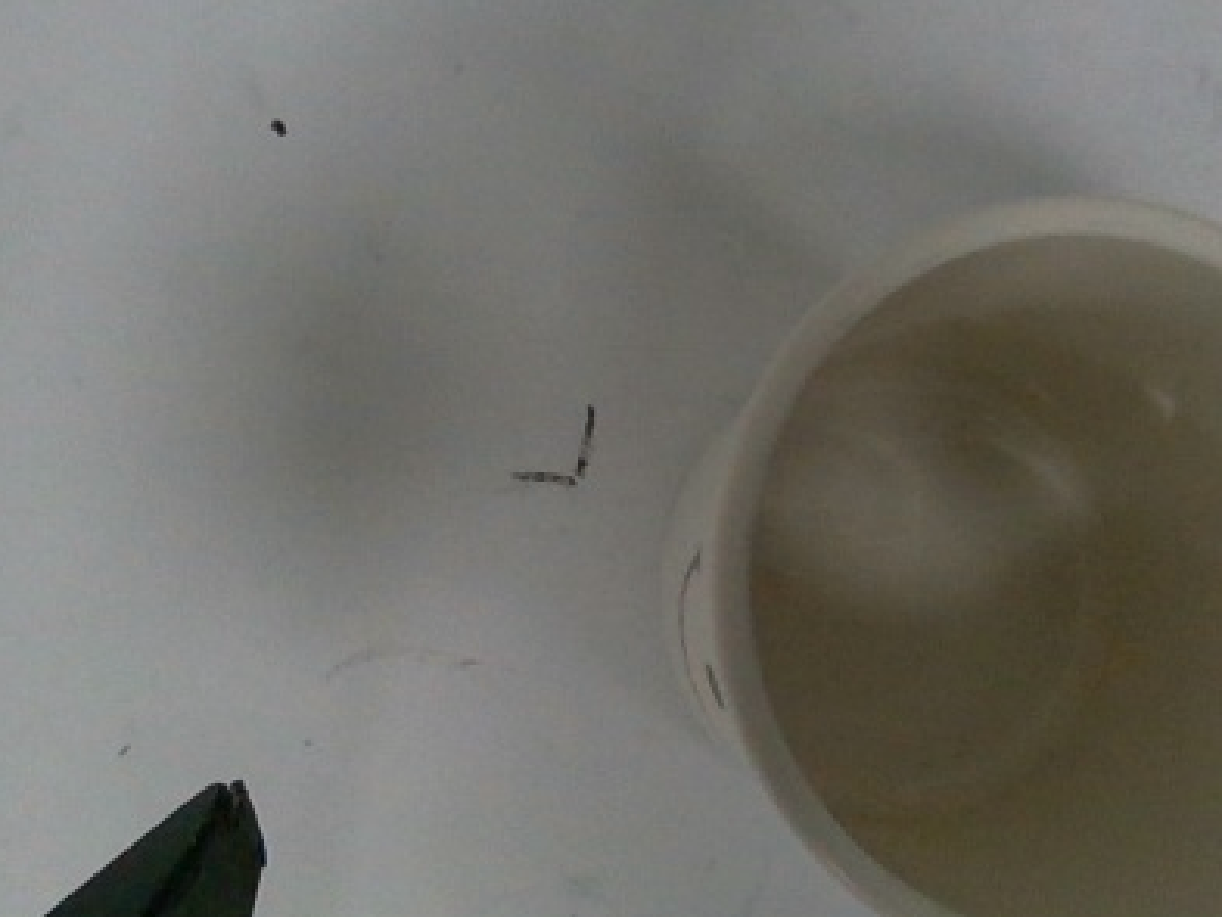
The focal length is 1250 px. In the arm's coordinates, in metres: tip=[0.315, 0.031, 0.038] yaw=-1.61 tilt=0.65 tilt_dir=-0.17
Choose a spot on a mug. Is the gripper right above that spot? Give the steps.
Mug: at (1064, 579)
Where the gripper would land: (599, 734)
Gap right in the picture: about 0.087 m
Gap up in the picture: about 0.029 m
Picture right, in the arm's axes = (cos(yaw), sin(yaw)) = (cos(-1.61), sin(-1.61)) = (-0.039, -0.999)
Picture up, in the arm's axes = (-sin(yaw), cos(yaw)) = (0.999, -0.039)
Move = gap right * picture right + gap up * picture up = 0.087 * (-0.039, -0.999) + 0.029 * (0.999, -0.039) = (0.026, -0.088) m
New position = tip + move = (0.315, 0.031) + (0.026, -0.088) = (0.341, -0.057) m
Distance to move = sqrt(0.026^2 + (-0.088)^2) = 0.092 m
Lined up (within 0.02 m)? 0.092 >= 0.02, so no
